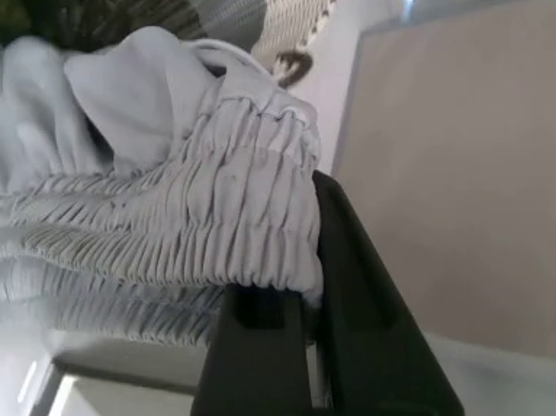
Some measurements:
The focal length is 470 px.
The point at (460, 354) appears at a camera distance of 35.7 inches.
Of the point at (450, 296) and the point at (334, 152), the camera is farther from the point at (334, 152).
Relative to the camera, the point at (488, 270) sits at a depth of 36.5 inches.
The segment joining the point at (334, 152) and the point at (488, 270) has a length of 19.6 inches.
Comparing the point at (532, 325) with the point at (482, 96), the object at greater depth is the point at (482, 96).
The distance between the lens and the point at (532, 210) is 35.7 inches.
